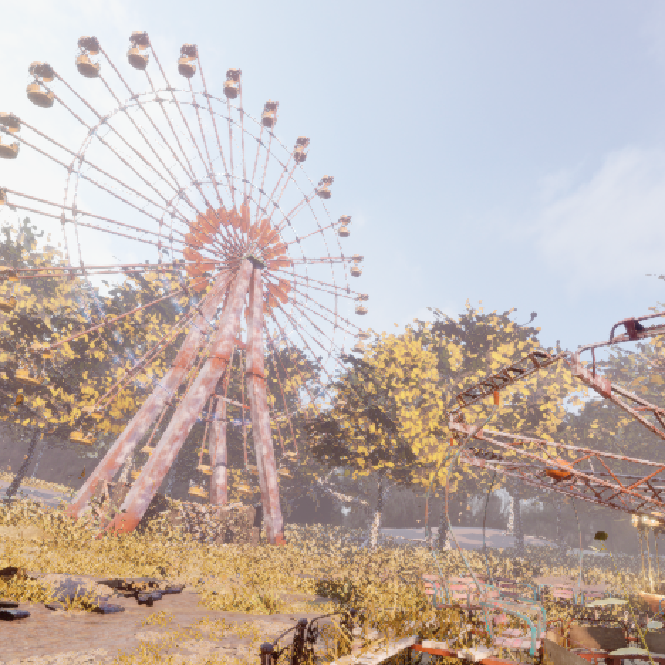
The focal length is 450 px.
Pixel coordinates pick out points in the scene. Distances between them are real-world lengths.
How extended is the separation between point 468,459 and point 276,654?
4807mm

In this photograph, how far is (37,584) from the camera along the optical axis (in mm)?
10905

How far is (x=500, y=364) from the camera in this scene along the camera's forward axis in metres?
58.0

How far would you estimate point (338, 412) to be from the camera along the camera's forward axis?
136 feet

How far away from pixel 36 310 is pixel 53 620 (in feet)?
269

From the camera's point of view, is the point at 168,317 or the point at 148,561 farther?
the point at 168,317

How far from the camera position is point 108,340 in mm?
44053

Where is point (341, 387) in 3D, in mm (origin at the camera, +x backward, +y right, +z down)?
(-40900, 886, 5188)

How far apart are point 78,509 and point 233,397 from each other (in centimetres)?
3995

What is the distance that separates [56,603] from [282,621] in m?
5.57

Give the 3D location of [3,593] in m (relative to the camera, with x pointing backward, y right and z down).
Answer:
(-11.02, -8.22, 6.58)

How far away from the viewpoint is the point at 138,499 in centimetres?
3069

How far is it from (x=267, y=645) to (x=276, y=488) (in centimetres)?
3723

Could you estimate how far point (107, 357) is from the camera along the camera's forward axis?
4700 centimetres

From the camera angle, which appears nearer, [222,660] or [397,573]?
[222,660]

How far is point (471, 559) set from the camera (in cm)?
4262

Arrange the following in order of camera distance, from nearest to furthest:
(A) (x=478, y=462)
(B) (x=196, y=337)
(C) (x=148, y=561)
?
(A) (x=478, y=462), (C) (x=148, y=561), (B) (x=196, y=337)

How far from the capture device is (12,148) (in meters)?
33.3

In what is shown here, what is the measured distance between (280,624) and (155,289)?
212 ft

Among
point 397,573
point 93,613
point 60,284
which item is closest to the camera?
point 93,613

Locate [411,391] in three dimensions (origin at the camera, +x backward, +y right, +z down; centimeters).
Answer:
(-4017, 710, 549)

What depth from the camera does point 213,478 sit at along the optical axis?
4494 cm

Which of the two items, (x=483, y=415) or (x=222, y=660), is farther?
(x=483, y=415)
